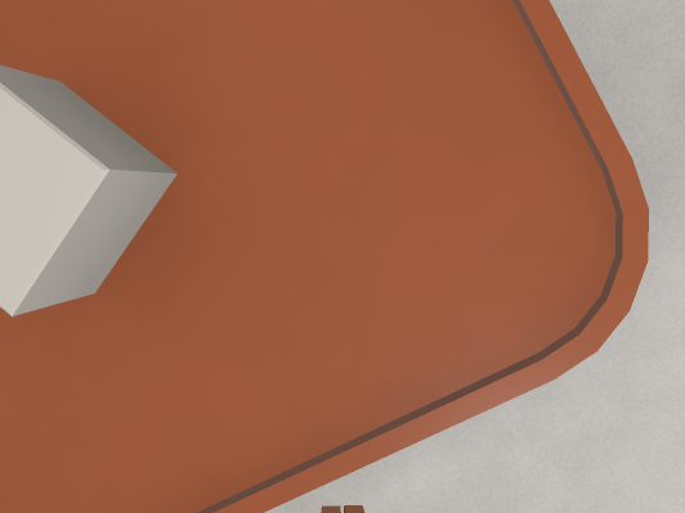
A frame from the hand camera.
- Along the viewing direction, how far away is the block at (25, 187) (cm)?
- about 16.2 cm
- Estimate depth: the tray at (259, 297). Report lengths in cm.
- about 19.9 cm
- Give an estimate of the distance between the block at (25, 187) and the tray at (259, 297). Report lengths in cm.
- about 6.5 cm
